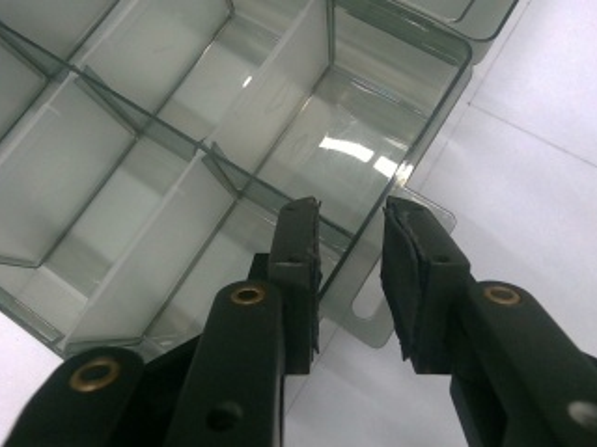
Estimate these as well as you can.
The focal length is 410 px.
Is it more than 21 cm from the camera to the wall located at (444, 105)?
no
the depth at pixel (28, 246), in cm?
approx. 14.3 cm
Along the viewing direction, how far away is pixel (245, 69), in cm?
approx. 16.3 cm
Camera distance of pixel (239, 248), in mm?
approx. 146 mm
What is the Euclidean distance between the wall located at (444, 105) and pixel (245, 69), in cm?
approx. 8.6 cm
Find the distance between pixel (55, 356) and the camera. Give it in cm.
approx. 14.5 cm
